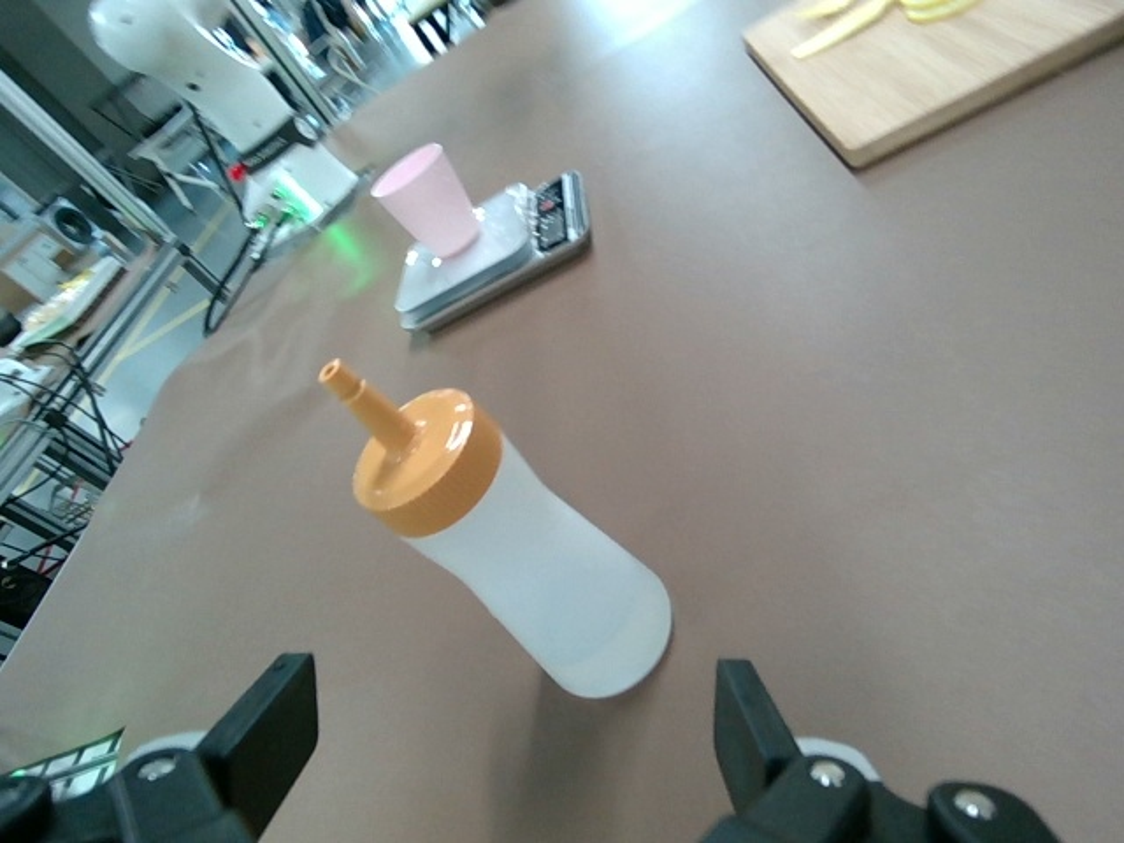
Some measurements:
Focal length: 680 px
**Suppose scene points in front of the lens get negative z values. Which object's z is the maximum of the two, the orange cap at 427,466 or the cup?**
The orange cap.

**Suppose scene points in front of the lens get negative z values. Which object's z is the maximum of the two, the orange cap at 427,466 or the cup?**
The orange cap.

